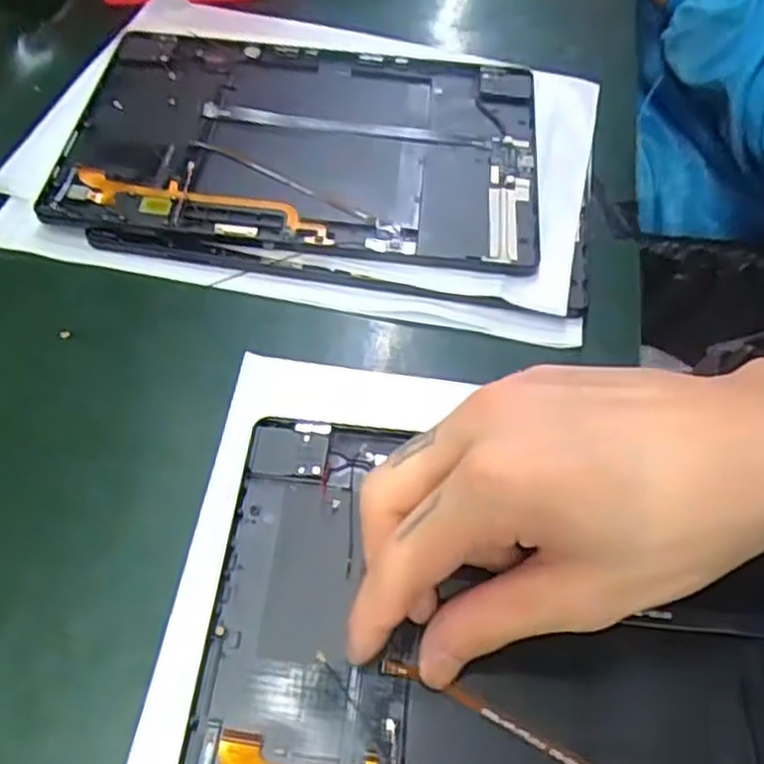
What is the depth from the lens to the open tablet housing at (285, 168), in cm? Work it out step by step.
Edge pixels: (66, 143), (536, 191)
Actual size parallel to the image plane ~ 24.5 cm
Size in pixels = sqrt((536 - 66)**2 + (191 - 143)**2) = 472 px
Focal length ~ 760 px
Distance from the camera = focal length * actual size / size in pixels = 760 * 24.5 / 472 = 39.4 cm
